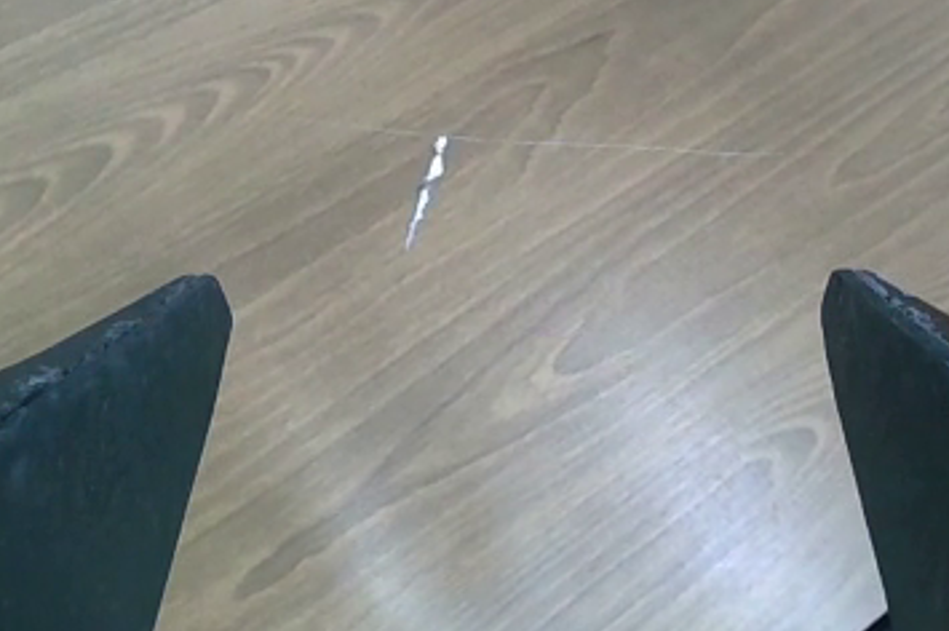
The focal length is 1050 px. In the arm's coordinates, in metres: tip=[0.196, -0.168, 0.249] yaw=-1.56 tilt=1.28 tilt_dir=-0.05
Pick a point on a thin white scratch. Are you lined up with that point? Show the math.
Thin white scratch: pixel (437, 159)
Going straight down, the gripper lands at: (402, 482)
Offset right in the picture ~ 0.008 m
Offset up in the picture ~ 0.126 m
Picture right, in the arm's axes = (cos(yaw), sin(yaw)) = (cos(-1.56), sin(-1.56)) = (0.011, -1.000)
Picture up, in the arm's axes = (-sin(yaw), cos(yaw)) = (1.000, 0.011)
Move = offset right * picture right + offset up * picture up = 0.008 * (0.011, -1.000) + 0.126 * (1.000, 0.011) = (0.126, -0.007) m
Target = tip + move = (0.196, -0.168) + (0.126, -0.007) = (0.322, -0.175) m
Length of the move = sqrt(0.126**2 + (-0.007)**2) = 0.126 m
Lined up (within 0.02 m)? 0.126 >= 0.02, so no
